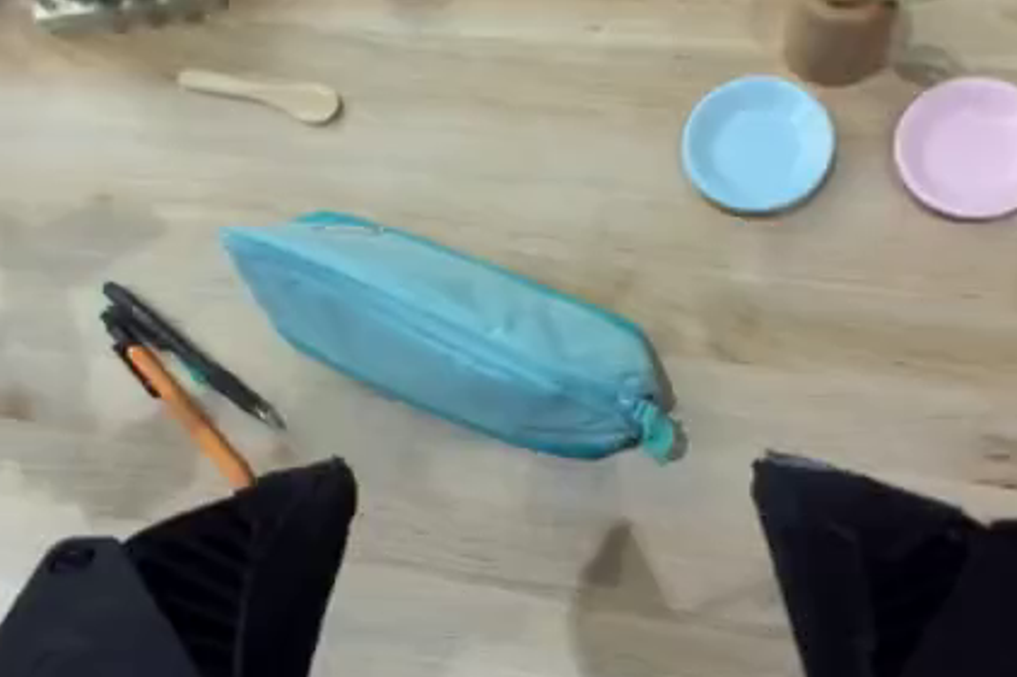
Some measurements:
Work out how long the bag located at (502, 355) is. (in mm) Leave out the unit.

234

